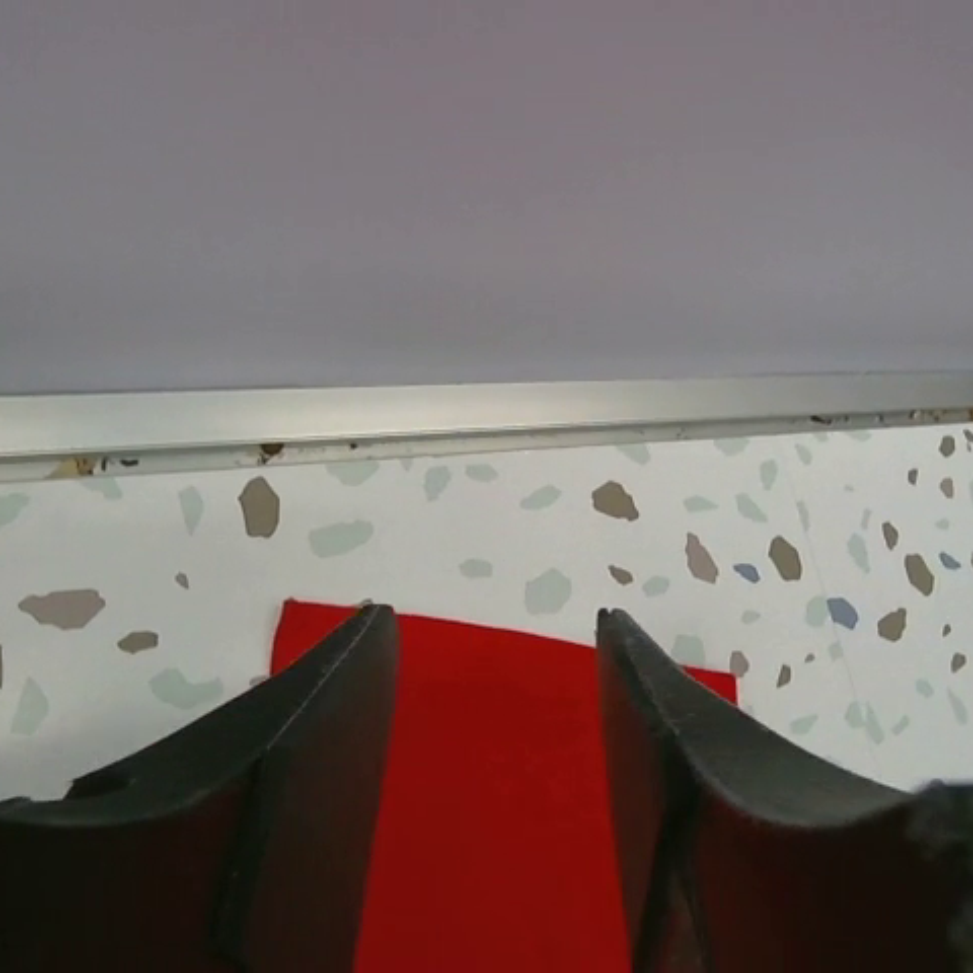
Q: how far are the fingertips from the red cloth seen at (495,872)? Round it. Answer: 0.12 m
